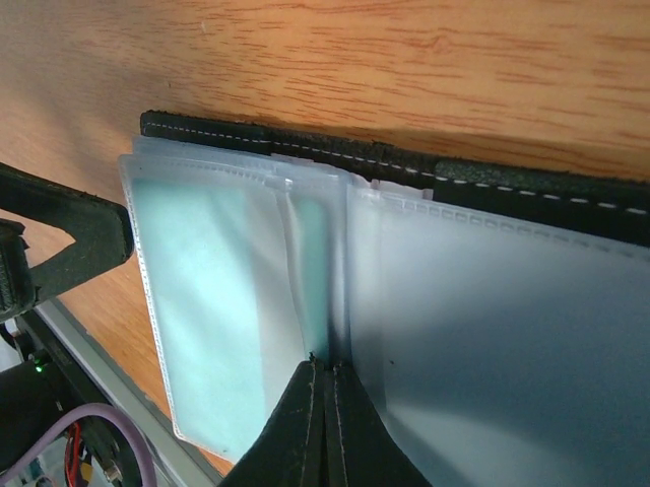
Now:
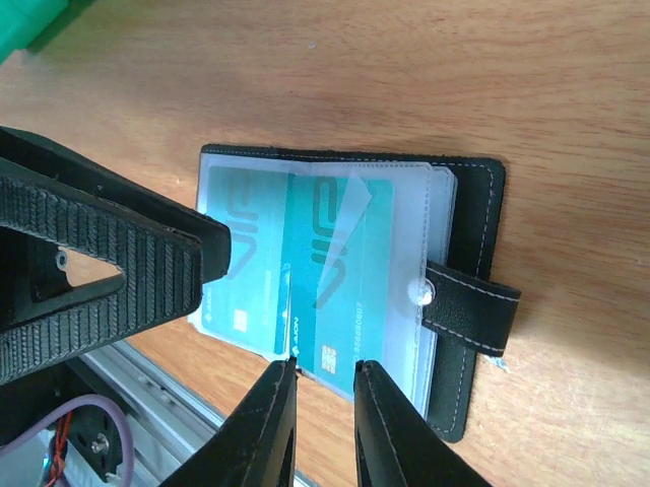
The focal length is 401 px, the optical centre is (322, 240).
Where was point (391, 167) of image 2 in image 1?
[612, 265]
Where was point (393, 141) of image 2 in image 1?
[572, 131]
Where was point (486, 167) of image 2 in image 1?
out of view
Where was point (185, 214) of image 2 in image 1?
moved
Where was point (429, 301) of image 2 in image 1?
out of view
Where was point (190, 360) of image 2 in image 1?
hidden
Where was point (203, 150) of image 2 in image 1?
[142, 122]
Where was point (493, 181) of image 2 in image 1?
out of view
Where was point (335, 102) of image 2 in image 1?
[394, 17]
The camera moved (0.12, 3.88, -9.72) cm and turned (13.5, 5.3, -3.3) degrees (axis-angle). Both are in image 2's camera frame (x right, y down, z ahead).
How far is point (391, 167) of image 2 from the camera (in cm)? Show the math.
Match in image 1: (612, 265)
Lens distortion: small
Corrected for the turn = (612, 265) rotated by (-13.5, -5.3, 3.3) degrees = (566, 374)
Shift in y = 374 − 167 = 207 px
Pixels from centre = 374 − 240 = 134 px
Depth = (focal length × move down − pixels from centre × move ahead) ÷ shift = (401 × 3.88 − 134 × (-9.72)) ÷ 207 = (1555.88 − (-1302.48)) ÷ 207 = 2858.36 ÷ 207 = 13.8 cm
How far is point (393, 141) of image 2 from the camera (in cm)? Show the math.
Match in image 1: (572, 131)
Lens distortion: small
Corrected for the turn = (572, 131) rotated by (-13.5, -5.3, 3.3) degrees = (519, 243)
Shift in x = 519 − 393 = 126 px
Pixels from centre = 519 − 322 = 197 px
Depth = (focal length × move right − pixels from centre × move ahead) ÷ shift = (401 × 0.12 − 197 × (-9.72)) ÷ 126 = (48.12 − (-1914.84)) ÷ 126 = 1962.96 ÷ 126 = 15.6 cm
